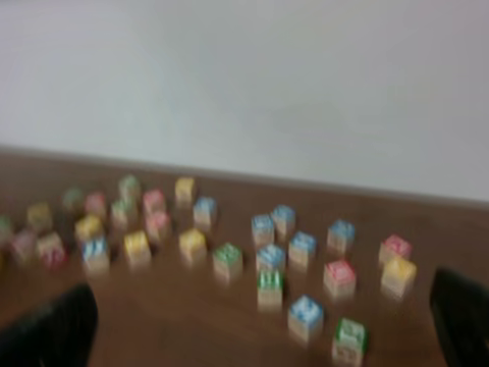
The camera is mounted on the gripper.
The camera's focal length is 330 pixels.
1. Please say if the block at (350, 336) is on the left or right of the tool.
Easy: right.
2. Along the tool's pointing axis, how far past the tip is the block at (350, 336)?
Looks like 17.4cm.
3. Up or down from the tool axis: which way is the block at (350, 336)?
Go down.
